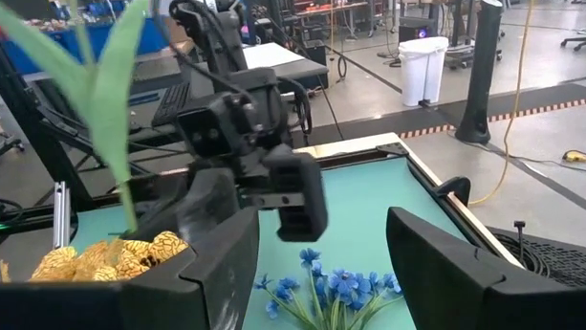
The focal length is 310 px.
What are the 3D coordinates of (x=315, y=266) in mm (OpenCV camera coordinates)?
(34, 149, 452)

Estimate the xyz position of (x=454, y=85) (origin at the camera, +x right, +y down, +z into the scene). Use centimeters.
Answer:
(184.4, -90.5, 350.6)

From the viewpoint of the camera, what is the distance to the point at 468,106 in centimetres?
240.9

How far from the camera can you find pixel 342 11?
460.6 cm

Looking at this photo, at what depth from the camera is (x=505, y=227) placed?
1608 mm

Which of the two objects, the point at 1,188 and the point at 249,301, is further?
the point at 1,188

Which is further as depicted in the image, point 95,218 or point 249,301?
point 95,218

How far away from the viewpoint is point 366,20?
472.6 centimetres

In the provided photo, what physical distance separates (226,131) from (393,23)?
5067 millimetres

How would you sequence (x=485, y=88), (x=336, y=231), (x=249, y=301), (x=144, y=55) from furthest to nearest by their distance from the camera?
(x=485, y=88) > (x=144, y=55) > (x=336, y=231) > (x=249, y=301)

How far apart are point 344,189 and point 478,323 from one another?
59.4 cm

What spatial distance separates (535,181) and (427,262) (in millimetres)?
2335

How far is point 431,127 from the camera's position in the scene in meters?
2.704

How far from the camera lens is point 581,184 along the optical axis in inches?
70.76

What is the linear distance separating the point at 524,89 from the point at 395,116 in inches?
55.94

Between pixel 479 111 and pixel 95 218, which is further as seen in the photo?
pixel 479 111

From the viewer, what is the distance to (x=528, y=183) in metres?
1.882

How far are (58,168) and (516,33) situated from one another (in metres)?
6.115

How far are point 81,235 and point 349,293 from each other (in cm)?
55.2

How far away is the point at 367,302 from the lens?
40.3 cm

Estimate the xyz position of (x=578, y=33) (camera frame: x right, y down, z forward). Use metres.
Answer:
(3.758, -1.723, 4.025)

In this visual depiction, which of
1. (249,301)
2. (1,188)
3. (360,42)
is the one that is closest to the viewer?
(249,301)

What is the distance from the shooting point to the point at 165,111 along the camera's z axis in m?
1.041
